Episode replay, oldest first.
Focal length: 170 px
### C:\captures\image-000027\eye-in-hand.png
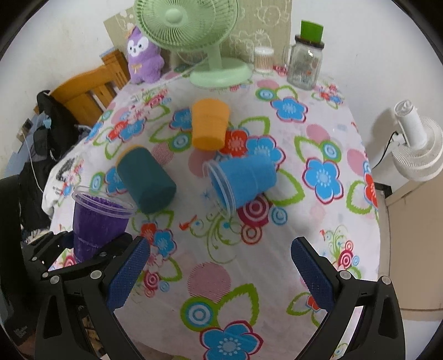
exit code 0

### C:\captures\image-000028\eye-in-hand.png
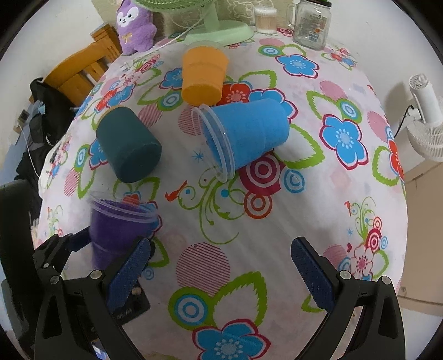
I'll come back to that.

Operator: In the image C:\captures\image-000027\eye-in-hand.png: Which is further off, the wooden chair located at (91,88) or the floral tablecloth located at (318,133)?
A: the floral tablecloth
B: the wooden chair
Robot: B
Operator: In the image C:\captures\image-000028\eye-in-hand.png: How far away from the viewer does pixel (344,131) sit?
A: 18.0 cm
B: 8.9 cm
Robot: A
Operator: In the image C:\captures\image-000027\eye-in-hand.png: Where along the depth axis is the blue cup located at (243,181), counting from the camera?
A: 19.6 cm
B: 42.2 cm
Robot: A
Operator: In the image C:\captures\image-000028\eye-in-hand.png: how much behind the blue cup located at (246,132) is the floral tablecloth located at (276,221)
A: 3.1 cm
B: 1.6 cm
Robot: A
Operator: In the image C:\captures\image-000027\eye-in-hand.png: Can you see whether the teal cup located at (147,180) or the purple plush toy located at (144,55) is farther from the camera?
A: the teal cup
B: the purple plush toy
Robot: B
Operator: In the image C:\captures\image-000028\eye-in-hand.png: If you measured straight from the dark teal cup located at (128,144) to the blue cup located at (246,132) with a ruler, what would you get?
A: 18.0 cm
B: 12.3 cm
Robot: B
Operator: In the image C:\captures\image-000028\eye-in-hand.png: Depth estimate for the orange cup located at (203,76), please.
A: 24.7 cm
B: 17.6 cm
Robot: B
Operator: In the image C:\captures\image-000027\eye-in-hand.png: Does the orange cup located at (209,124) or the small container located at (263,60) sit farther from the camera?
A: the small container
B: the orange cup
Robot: A
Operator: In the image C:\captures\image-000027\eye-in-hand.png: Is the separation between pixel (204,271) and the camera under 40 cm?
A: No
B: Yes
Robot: B
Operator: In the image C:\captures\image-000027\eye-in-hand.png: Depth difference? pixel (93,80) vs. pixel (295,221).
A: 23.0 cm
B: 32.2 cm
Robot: A
